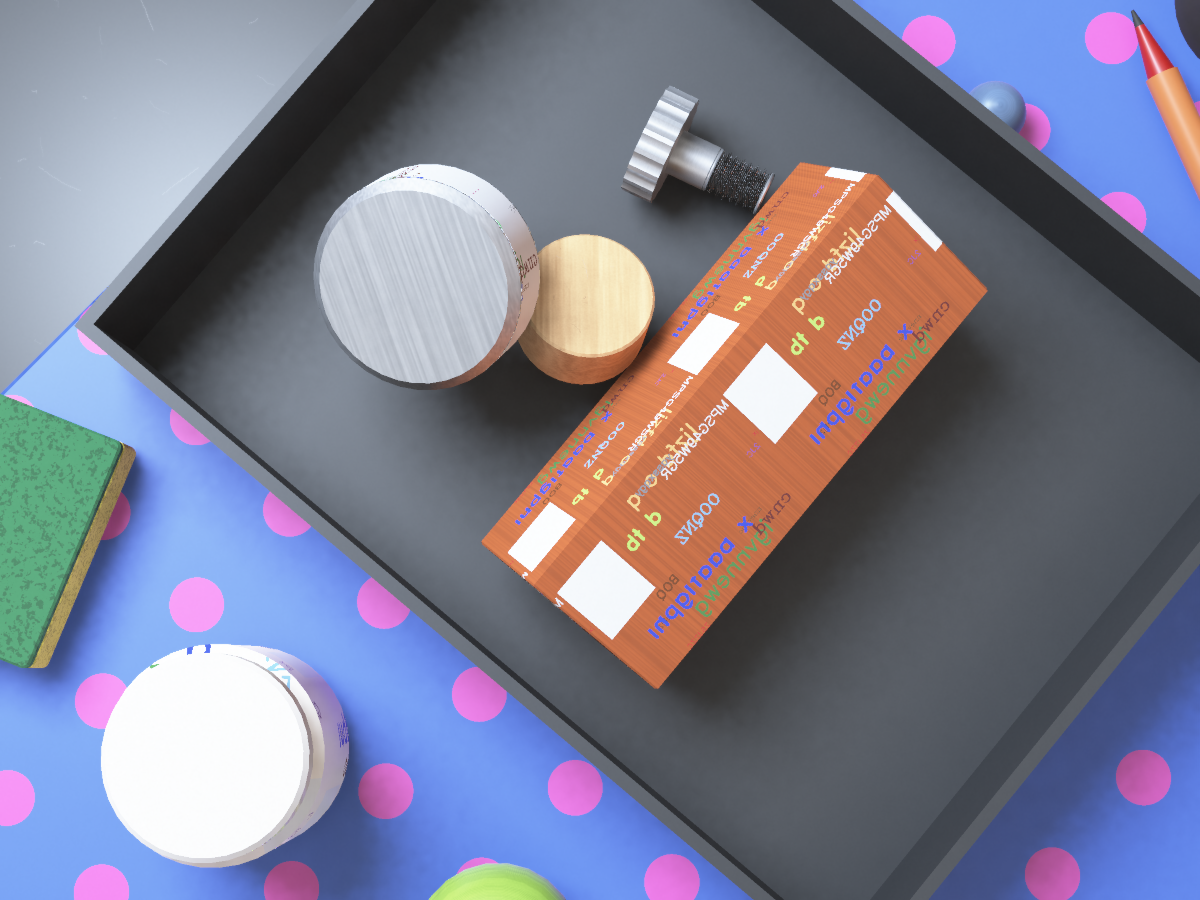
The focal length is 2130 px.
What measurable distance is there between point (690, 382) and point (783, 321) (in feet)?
0.141

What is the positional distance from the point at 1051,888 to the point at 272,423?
0.384 meters

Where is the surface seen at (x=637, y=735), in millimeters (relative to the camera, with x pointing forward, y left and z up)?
(898, -16, -120)

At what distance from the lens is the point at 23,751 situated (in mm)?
901

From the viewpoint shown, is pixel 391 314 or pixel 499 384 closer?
pixel 391 314

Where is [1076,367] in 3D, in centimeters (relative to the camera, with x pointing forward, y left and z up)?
(91.3, -20.4, 3.5)

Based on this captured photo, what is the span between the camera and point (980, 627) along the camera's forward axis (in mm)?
902

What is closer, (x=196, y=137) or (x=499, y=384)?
(x=499, y=384)

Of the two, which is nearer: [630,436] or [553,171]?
[630,436]

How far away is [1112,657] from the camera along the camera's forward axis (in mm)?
829

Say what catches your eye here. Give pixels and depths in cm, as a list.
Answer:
- bolt [688, 157]: 88.9 cm
- box [736, 415]: 82.7 cm

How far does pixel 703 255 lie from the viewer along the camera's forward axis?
919 mm

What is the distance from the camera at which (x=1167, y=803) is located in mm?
898

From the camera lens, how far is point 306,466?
2.985 ft

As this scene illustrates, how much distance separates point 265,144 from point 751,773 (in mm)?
330

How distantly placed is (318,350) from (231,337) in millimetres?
38

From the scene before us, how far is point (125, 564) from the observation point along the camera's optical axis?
909 millimetres

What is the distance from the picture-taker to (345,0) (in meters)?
1.663
